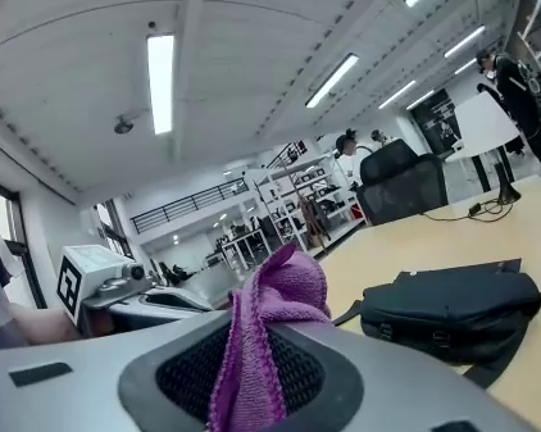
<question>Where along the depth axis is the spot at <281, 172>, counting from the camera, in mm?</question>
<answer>3796</answer>
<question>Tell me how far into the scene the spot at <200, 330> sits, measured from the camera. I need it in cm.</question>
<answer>7.8</answer>
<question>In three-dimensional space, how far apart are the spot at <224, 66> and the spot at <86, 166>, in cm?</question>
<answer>239.1</answer>
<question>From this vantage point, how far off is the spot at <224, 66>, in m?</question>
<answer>1.963</answer>
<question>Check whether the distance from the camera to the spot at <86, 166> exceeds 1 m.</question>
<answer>yes</answer>
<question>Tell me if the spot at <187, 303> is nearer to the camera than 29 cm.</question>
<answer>yes</answer>
